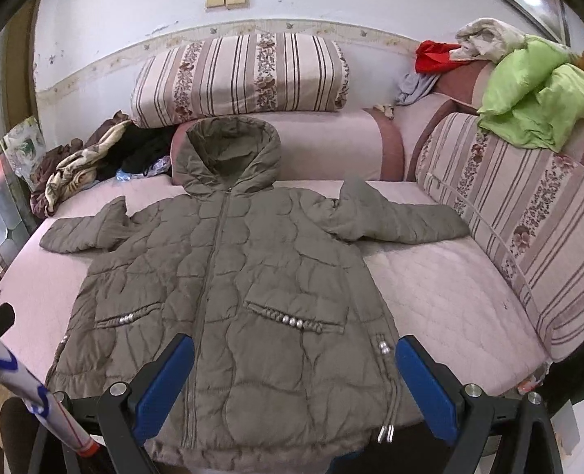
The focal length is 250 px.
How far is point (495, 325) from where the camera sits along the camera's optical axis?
0.322 meters

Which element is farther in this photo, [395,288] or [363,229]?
[363,229]

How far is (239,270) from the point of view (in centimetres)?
39.2

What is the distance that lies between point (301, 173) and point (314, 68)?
0.370m

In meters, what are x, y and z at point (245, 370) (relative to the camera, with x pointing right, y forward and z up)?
(-0.053, 0.249, -0.148)

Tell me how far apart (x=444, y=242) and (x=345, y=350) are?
0.411 meters

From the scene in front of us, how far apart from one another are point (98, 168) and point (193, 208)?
625mm

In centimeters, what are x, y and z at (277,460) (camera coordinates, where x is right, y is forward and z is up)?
(-1.7, 19.0, -23.7)

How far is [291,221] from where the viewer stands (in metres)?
0.535

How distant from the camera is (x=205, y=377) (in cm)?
23.7

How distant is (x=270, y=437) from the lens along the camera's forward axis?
19.5 centimetres

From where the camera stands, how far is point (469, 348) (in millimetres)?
295

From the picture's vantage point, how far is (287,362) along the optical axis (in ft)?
0.875

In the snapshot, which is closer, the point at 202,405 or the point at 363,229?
the point at 202,405

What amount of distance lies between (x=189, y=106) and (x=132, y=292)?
26.23 inches

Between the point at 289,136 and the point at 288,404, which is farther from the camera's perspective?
the point at 289,136

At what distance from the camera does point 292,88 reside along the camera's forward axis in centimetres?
70.9
